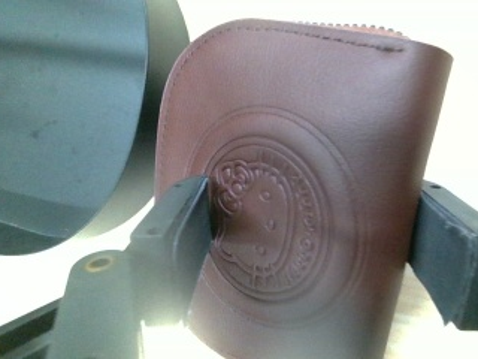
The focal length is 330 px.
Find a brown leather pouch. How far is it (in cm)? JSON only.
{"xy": [299, 111], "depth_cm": 7.7}
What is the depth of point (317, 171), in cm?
7.6
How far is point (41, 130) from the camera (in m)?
0.161
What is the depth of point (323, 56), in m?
0.074
